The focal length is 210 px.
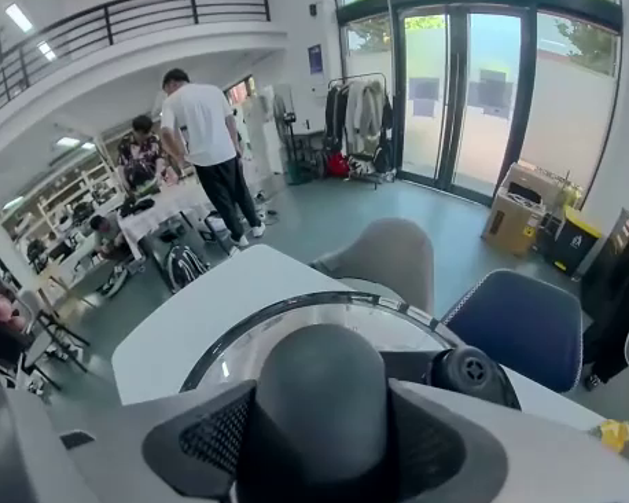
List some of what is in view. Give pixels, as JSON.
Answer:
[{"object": "black lid knob", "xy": [320, 406]}]

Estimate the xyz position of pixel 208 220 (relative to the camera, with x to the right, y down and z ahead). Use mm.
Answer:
(-1165, -360, 2161)

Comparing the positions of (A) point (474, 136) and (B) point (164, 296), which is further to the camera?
(A) point (474, 136)

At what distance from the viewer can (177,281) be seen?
171.1cm

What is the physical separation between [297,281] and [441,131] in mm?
3670

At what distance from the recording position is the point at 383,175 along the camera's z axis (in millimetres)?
3665

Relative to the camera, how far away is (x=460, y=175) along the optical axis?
9.783 ft

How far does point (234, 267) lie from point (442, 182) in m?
3.742

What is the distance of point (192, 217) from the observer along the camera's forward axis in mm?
3117

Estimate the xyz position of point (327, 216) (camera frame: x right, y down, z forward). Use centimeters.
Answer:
(18.6, -50.5, 298.0)

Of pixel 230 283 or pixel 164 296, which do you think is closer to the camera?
pixel 230 283

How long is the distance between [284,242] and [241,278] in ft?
6.147

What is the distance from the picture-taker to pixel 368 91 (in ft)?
9.353

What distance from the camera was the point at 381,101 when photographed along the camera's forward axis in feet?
9.630

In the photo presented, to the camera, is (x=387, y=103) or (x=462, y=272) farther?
(x=387, y=103)

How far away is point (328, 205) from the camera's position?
10.652ft

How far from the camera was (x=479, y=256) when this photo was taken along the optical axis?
1949 mm

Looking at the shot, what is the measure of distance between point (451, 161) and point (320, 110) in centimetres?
273.6
